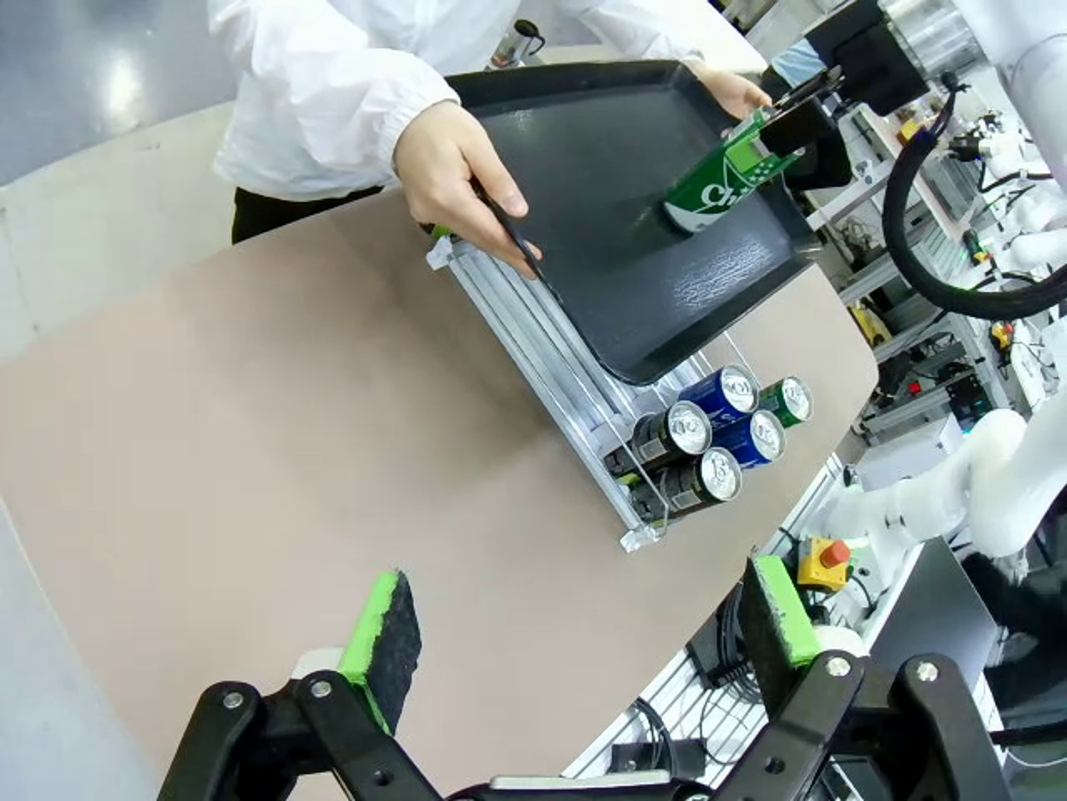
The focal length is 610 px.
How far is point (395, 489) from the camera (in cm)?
52.7
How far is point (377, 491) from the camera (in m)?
0.52
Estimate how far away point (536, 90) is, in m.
0.51
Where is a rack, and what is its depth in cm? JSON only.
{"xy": [591, 404], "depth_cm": 64.9}
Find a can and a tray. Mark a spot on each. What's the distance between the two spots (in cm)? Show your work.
Can: at (672, 434), depth: about 53.1 cm
Tray: at (594, 141), depth: about 53.0 cm
Gap in the image plane: about 28.3 cm
Depth gap = 53.1 - 53.0 = 0.1 cm
Total distance = sqrt(gap in the image plane^2 + depth gap^2) = sqrt(28.3^2 + 0.1^2) = 28.3 cm
